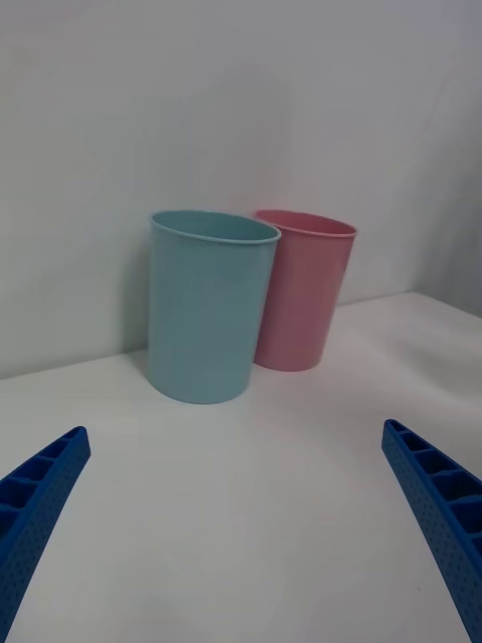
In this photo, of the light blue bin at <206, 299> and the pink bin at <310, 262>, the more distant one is the pink bin.
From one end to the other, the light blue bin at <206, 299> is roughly 10 inches.
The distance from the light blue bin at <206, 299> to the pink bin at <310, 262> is 7 inches.
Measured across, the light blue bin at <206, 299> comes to 5 inches.
